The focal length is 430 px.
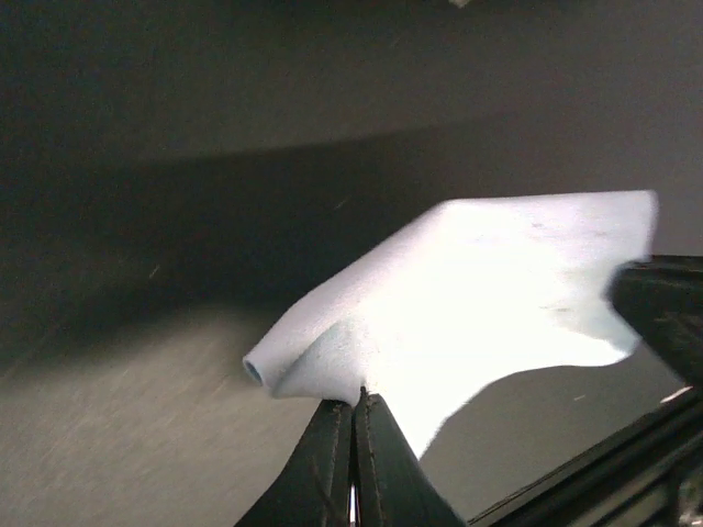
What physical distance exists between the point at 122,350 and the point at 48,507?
4.8 centimetres

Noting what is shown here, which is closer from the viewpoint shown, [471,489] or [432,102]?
[432,102]

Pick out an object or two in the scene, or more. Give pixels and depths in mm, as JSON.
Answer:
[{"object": "cloth", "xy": [483, 296], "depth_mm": 111}]

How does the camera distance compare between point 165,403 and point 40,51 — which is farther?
point 165,403

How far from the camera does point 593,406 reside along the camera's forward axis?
0.233 meters

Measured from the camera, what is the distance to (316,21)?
0.126 metres

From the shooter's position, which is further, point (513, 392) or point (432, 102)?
point (513, 392)

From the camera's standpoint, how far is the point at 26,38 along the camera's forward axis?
97mm

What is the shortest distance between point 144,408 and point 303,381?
0.207 ft

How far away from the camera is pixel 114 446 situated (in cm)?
12.3

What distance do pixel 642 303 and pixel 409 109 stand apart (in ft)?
0.304

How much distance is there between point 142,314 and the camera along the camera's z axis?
0.119 meters

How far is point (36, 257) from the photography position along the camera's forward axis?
106 mm

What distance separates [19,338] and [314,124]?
0.098 metres

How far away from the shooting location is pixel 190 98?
0.114 meters

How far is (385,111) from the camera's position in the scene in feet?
0.464

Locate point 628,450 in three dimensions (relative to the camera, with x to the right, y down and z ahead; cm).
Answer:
(17.1, 11.4, 26.4)

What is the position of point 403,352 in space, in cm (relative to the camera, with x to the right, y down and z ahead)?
(1.2, 2.0, 10.1)
